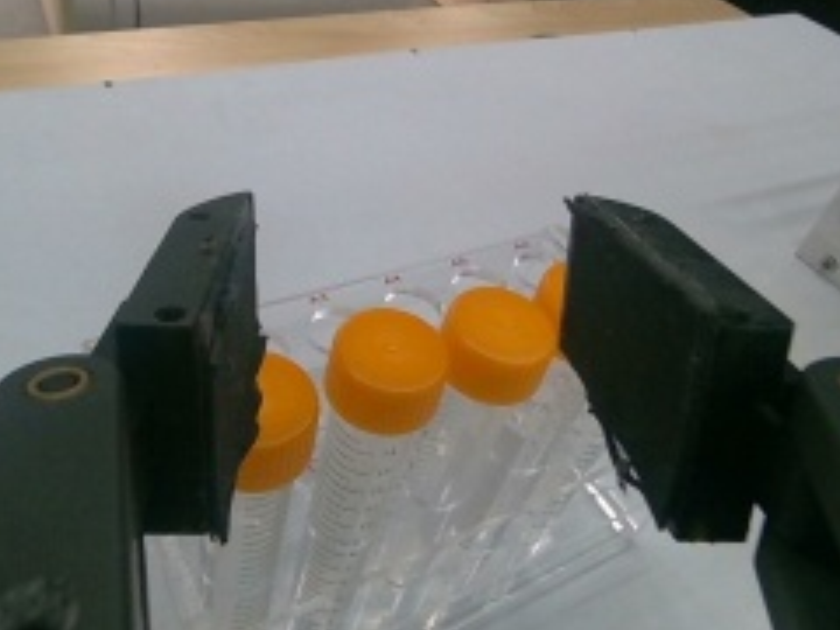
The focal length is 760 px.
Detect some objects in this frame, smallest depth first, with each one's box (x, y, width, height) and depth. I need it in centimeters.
- orange-capped plastic tube: [238, 354, 80, 140], 12.0 cm
- orange-capped plastic tube: [326, 308, 122, 130], 12.8 cm
- orange-capped plastic tube: [441, 287, 115, 119], 13.6 cm
- orange-capped plastic tube: [532, 262, 35, 70], 15.1 cm

